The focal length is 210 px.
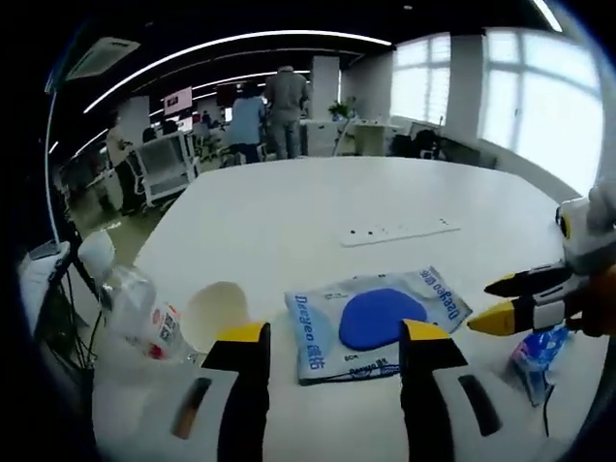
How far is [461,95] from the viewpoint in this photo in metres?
1.764

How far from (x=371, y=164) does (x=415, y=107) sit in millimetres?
3311

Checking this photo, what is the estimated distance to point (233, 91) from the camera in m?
2.127

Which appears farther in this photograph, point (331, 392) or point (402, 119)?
point (402, 119)

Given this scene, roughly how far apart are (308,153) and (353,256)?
2.724 meters

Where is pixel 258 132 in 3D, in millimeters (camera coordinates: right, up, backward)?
(-586, 1120, -2108)

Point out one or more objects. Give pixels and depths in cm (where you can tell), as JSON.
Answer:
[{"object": "white table", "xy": [318, 198], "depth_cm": 51.0}, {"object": "long white power strip", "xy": [400, 231], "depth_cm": 37.7}, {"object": "flat white-and-blue packet", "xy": [371, 323], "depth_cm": 20.7}, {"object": "clear plastic bottle", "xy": [134, 309]}, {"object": "white cup", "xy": [216, 309], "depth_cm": 16.3}, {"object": "small blue wrapper", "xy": [540, 353]}]

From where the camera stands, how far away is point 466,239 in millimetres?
346

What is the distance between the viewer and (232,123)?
202.1cm

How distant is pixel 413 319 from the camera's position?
0.677 ft

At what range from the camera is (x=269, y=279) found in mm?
293

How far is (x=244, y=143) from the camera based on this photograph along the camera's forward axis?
2.137m

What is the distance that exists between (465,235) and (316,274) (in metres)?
0.342

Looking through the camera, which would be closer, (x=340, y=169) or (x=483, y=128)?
(x=340, y=169)

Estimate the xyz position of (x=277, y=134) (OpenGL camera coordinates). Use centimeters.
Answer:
(-38.1, 114.9, -224.4)

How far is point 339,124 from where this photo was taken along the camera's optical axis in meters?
2.620

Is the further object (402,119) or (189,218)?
(402,119)

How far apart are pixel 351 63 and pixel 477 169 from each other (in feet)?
19.425
